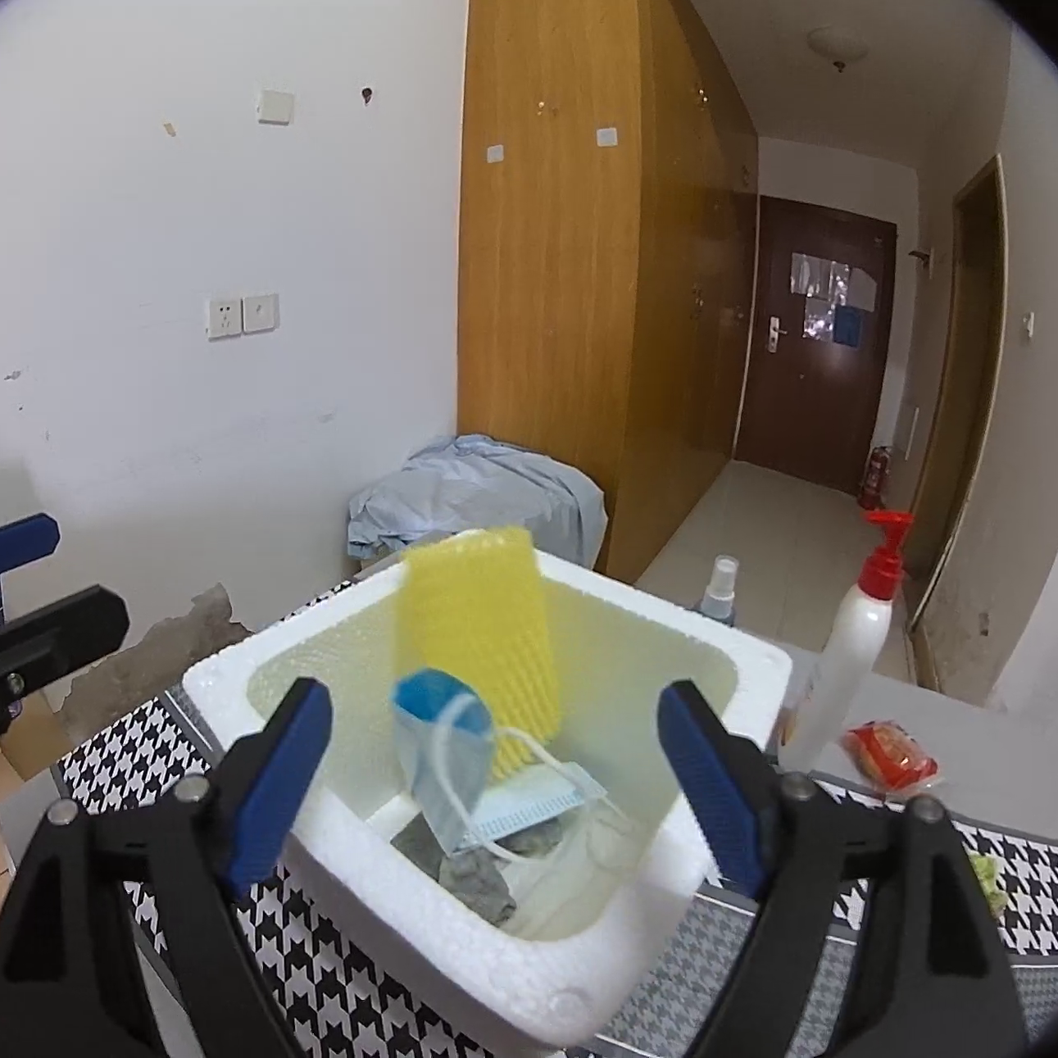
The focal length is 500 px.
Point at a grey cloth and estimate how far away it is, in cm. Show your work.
Position in the image: (467, 483)
Endpoints: (357, 494), (603, 503)
Span in pixels = √((603 - 357)² + (503 - 494)²) = 246 px
Physical span ≈ 68.8 cm
Distance = focal length · physical span / span in pixels = 500 · 68.8 / 246 = 139.8 cm
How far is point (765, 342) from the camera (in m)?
2.993
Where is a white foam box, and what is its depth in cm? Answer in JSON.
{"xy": [604, 671], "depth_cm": 23.1}
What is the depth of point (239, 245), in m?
0.844
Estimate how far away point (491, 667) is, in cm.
22.7
